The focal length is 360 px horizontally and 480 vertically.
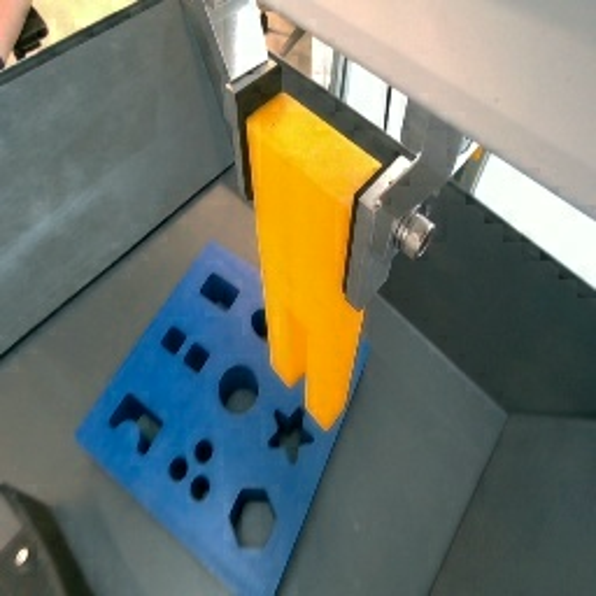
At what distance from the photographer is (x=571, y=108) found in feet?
0.19

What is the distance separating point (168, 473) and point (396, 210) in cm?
32.1

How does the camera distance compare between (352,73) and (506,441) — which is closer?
(506,441)

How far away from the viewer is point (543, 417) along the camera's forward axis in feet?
1.32

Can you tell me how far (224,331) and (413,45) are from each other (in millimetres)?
366

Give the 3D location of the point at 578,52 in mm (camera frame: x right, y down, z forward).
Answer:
(44, -28, 55)

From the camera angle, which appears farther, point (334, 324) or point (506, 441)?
point (506, 441)

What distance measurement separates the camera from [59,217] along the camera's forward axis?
0.48m

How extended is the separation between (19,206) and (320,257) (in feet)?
1.57

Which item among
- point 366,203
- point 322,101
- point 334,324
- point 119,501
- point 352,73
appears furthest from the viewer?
point 352,73

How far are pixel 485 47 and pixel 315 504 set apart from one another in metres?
0.38

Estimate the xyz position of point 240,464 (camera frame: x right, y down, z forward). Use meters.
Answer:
(-0.049, 0.123, 0.356)

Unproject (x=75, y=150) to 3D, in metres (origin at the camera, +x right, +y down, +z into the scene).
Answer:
(-0.291, -0.150, 0.486)

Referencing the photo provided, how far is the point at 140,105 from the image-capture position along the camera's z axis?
1.733 feet

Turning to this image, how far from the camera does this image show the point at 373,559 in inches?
14.43

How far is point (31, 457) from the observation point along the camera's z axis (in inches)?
15.81

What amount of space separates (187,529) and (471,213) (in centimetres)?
36.4

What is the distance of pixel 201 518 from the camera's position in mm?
335

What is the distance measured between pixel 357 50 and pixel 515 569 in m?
0.38

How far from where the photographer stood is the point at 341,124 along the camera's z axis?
17.49 inches

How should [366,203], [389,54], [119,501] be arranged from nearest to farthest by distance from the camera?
[389,54] → [366,203] → [119,501]

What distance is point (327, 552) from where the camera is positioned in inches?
14.52

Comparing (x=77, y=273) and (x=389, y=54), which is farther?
(x=77, y=273)
